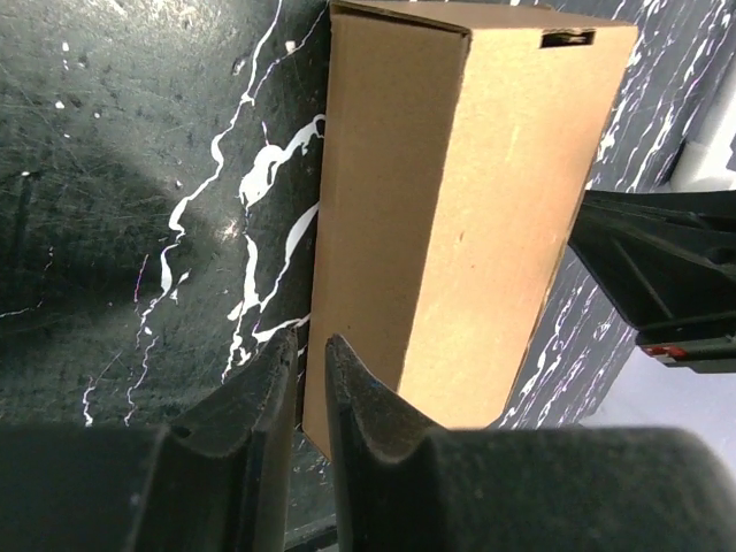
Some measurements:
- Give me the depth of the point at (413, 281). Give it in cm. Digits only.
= 15.3
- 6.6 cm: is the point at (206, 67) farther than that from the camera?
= yes
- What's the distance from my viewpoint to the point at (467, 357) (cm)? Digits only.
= 20.0
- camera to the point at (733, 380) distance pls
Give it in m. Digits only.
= 0.717
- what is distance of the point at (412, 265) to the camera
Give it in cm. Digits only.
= 15.1
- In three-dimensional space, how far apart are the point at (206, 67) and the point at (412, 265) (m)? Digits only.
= 0.079
